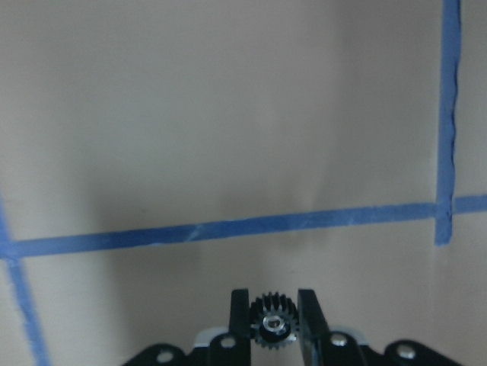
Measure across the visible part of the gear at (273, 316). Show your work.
Physical size ≈ 2.2 cm
Edges: (272, 294), (276, 348)
Size in pixels = √((276 − 272)² + (348 − 294)²) = 54 px
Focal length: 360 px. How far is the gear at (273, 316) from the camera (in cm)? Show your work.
Distance from the camera = focal length × physical size / size in pixels = 360 × 2.2 / 54 = 14.7 cm
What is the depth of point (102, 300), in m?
0.207
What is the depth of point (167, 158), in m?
0.186
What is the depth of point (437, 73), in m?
0.179
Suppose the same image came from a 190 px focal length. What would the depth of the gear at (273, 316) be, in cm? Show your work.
Distance from the camera = focal length × physical size / size in pixels = 190 × 2.2 / 54 = 7.7 cm
